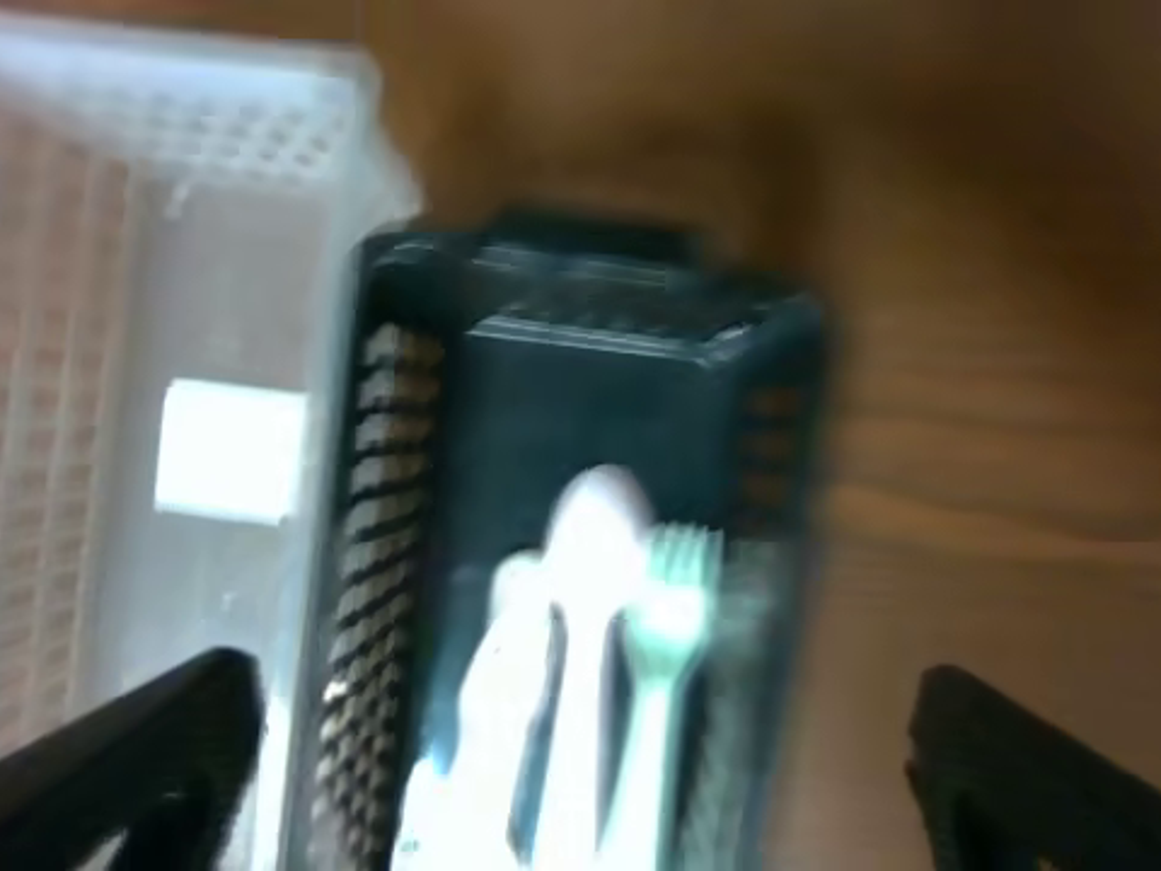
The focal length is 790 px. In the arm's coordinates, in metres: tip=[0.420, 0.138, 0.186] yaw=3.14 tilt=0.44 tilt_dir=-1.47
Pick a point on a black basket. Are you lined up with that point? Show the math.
Black basket: pixel (562, 339)
Where the gripper would land: (608, 536)
Offset right in the image: about -0.017 m
Offset up in the image: about 0.069 m
Image right, in the arm's axes = (cos(yaw), sin(yaw)) = (cos(3.14), sin(3.14)) = (-1.000, 0.002)
Image up, in the arm's axes = (-sin(yaw), cos(yaw)) = (-0.002, -1.000)
Move = offset right * image right + offset up * image up = -0.017 * (-1.000, 0.002) + 0.069 * (-0.002, -1.000) = (0.017, -0.069) m
Goal = tip + move = (0.420, 0.138) + (0.017, -0.069) = (0.437, 0.069) m
Length of the move = sqrt(0.017^2 + (-0.069)^2) = 0.071 m
Lined up (within 0.02 m)? 0.071 >= 0.02, so no
